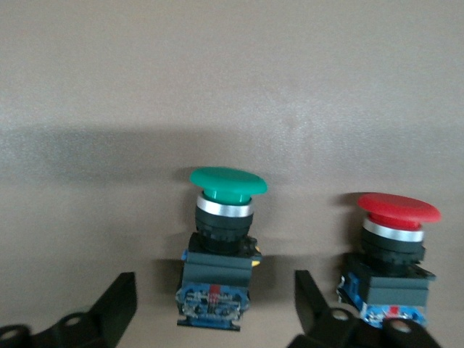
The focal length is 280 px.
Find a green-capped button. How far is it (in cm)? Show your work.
Location: (229, 186)
Endpoints: (191, 180), (264, 192)
Apparent span = sqrt((264 - 191)^2 + (192 - 180)^2) = 74 px
Physical span ≈ 3.6 cm
Distance from the camera = focal length * physical span / apparent span = 280 * 3.6 / 74 = 13.6 cm
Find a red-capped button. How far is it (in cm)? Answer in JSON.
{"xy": [395, 212], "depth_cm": 13.9}
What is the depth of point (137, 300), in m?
0.154
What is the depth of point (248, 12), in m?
0.146
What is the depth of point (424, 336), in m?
0.092
